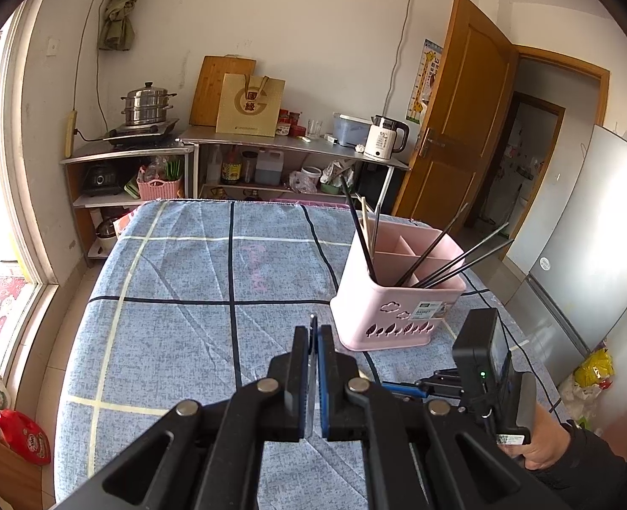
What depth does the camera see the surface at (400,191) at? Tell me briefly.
Approximately 1465 millimeters.
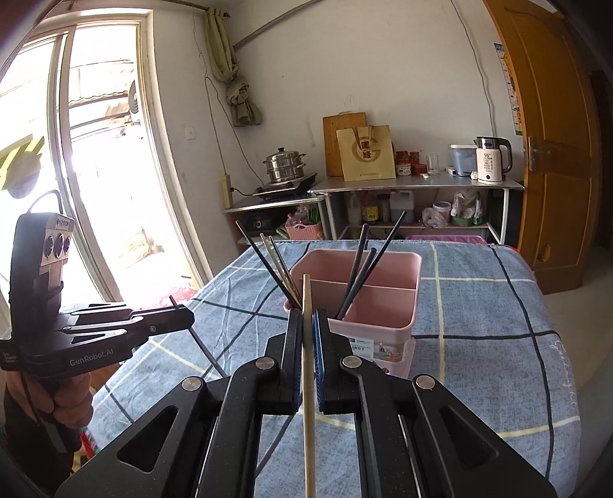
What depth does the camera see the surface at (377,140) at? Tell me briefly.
Approximately 1168 millimeters.
